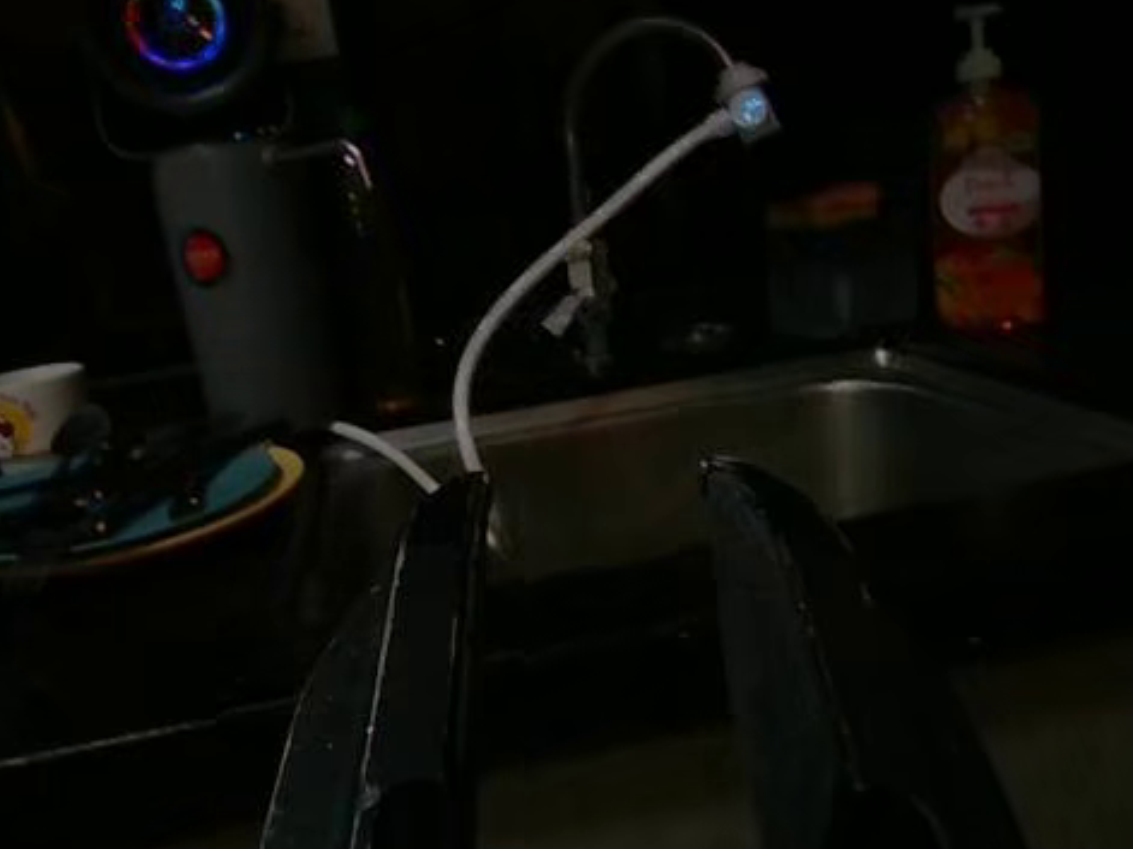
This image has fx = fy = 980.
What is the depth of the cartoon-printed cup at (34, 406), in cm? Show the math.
Actual span ~ 7.1 cm
Edges: (23, 369), (47, 450)
Span in the image = sqrt((47 - 23)**2 + (450 - 369)**2) = 84 px
Distance = focal length * actual span / span in the image = 980 * 7.1 / 84 = 82.8 cm
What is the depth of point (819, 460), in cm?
89.2
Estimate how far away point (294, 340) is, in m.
0.814
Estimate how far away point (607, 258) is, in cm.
96.6
